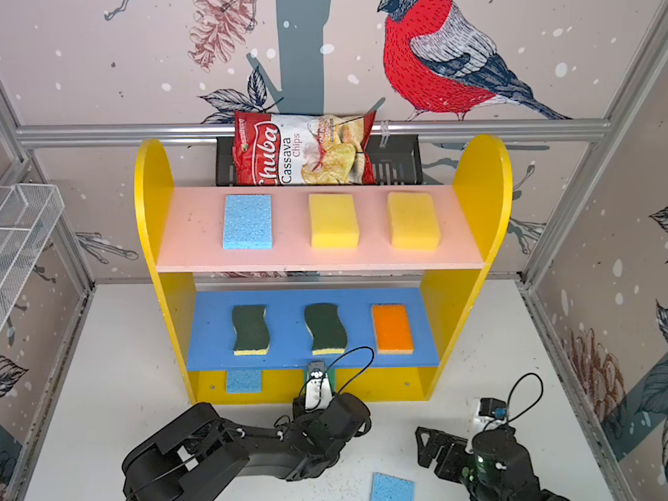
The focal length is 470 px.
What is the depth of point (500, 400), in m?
0.73
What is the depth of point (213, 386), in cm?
101.0
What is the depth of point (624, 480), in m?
0.94
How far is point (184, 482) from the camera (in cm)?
50.0
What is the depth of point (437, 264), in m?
0.70
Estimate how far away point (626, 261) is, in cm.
92.5
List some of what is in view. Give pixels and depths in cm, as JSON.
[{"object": "orange sponge", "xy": [392, 325], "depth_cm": 93.3}, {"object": "red cassava chips bag", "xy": [270, 149], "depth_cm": 88.9}, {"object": "yellow shelf with coloured boards", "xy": [252, 286], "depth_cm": 126.1}, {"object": "black wire basket", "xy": [395, 154], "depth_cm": 95.6}]
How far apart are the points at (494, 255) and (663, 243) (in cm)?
37.9
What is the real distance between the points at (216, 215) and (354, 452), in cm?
53.3
